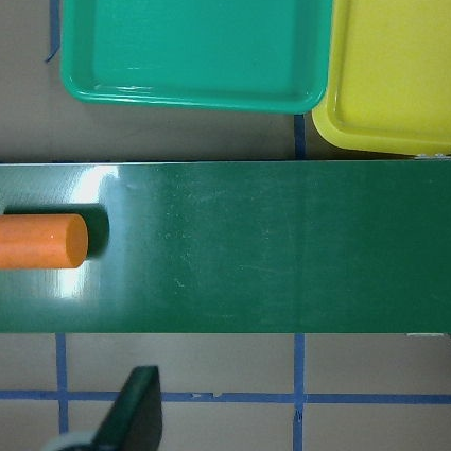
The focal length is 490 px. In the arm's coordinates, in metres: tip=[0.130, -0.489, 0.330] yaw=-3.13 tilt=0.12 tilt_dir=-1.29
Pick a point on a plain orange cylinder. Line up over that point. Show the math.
Plain orange cylinder: at (12, 241)
Where the gripper would land: (295, 264)
Offset right in the image ~ -0.231 m
Offset up in the image ~ 0.026 m
Image right, in the arm's axes = (cos(yaw), sin(yaw)) = (cos(-3.13), sin(-3.13)) = (-1.000, -0.012)
Image up, in the arm's axes = (-sin(yaw), cos(yaw)) = (0.012, -1.000)
Move = offset right * image right + offset up * image up = -0.231 * (-1.000, -0.012) + 0.026 * (0.012, -1.000) = (0.231, -0.023) m
Goal = tip + move = (0.130, -0.489) + (0.231, -0.023) = (0.361, -0.512) m
Distance to move = sqrt(0.231**2 + (-0.023)**2) = 0.232 m
Already lined up (within 0.02 m)? 0.232 >= 0.02, so no
